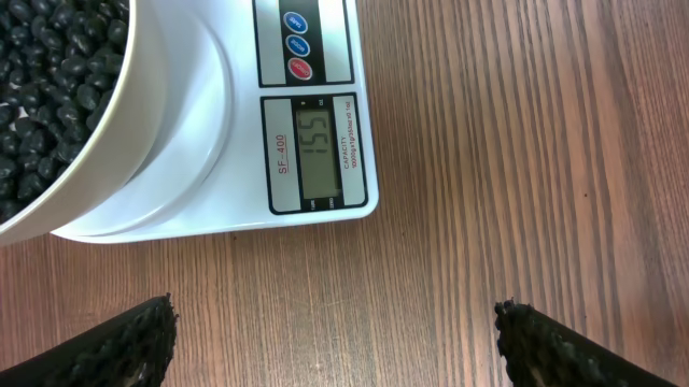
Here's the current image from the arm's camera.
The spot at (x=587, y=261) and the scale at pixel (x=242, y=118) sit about 23 centimeters from each other.
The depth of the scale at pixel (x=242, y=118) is 20 centimeters.
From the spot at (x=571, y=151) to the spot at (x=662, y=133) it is 6 centimeters.
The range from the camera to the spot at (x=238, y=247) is 21 centimeters.
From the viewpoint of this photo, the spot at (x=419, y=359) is 21 centimeters away.
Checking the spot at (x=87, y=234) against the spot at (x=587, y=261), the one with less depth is the spot at (x=87, y=234).
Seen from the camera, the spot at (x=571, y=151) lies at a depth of 22 centimeters.
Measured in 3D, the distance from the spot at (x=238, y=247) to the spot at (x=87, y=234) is 8 centimeters.
